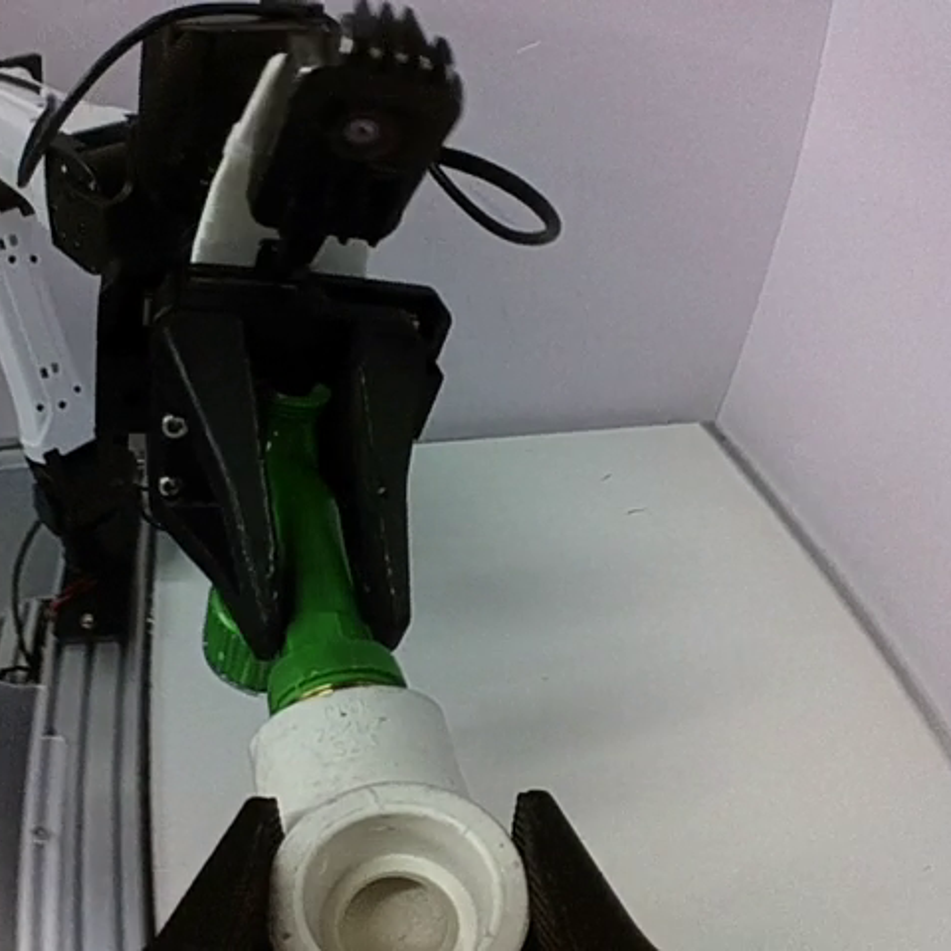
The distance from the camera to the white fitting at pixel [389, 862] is 8.2 centimetres.
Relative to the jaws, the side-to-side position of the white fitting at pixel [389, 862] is 0.4 centimetres to the left.
